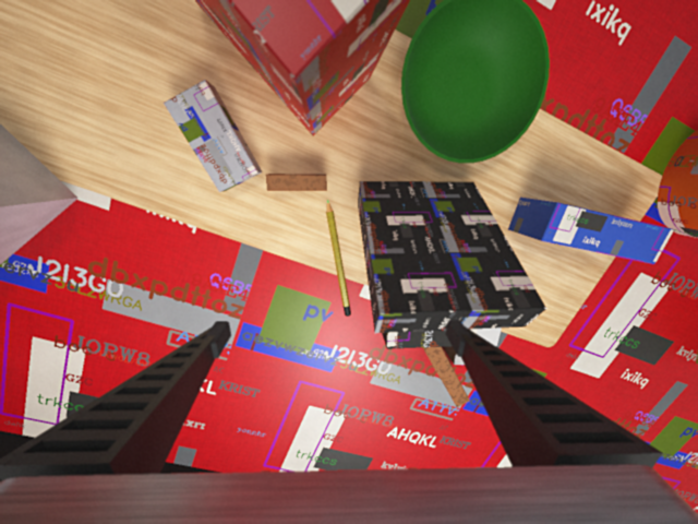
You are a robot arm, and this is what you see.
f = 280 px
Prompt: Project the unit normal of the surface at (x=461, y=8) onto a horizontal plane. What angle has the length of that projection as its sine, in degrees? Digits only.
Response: 57

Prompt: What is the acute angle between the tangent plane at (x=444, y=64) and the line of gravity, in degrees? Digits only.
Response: 90

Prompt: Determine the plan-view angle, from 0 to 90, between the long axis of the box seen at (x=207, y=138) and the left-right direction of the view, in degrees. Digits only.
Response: 64

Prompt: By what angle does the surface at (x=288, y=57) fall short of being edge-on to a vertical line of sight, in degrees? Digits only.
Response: 89

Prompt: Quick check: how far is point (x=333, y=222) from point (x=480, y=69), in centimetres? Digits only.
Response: 17.8

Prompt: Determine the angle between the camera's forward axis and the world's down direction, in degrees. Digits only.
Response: 19

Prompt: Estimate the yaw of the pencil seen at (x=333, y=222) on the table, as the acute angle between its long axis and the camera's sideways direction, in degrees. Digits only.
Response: 81

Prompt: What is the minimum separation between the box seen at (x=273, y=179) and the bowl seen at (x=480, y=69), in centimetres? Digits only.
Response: 7.6

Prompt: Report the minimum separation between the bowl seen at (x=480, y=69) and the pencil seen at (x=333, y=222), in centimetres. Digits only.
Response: 9.1

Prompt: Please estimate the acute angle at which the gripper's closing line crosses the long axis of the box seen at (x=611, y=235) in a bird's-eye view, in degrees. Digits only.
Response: 11

